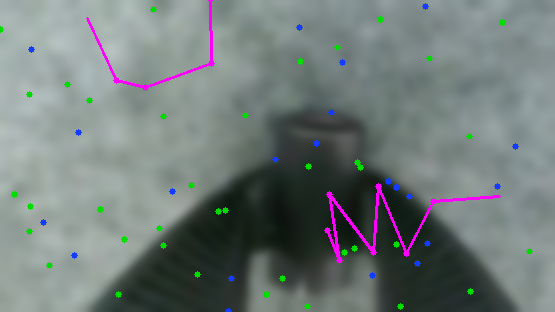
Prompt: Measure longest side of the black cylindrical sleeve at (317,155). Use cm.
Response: It comes to about 3.7 cm.

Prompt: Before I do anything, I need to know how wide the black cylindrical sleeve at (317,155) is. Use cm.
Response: Best guess: 1.8 cm.

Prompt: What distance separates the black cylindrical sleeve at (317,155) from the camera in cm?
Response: About 10.6 cm.

